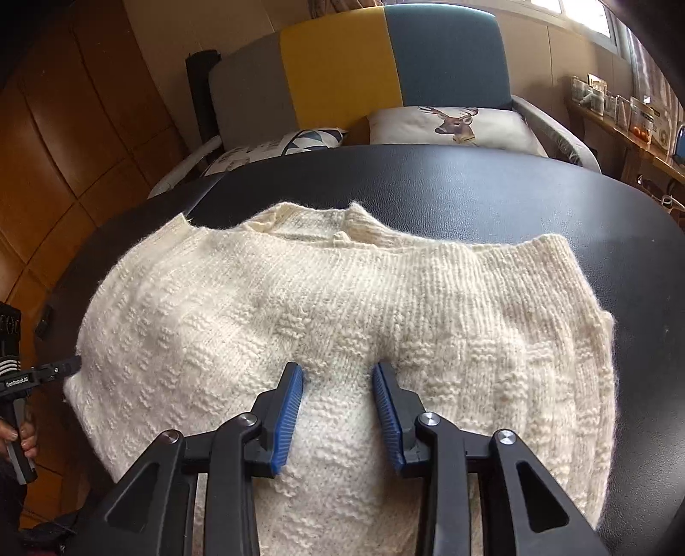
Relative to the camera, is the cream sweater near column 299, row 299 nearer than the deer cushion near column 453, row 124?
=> yes
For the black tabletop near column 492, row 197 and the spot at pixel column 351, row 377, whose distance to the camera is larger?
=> The black tabletop near column 492, row 197 sits farther back.
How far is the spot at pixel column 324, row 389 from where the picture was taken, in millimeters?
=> Around 114 millimeters.
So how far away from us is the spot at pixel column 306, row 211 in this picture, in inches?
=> 9.7 inches from the camera.
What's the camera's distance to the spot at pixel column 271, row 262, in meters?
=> Roughly 0.174 meters from the viewpoint.
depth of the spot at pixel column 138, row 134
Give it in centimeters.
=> Roughly 91.3 centimeters.
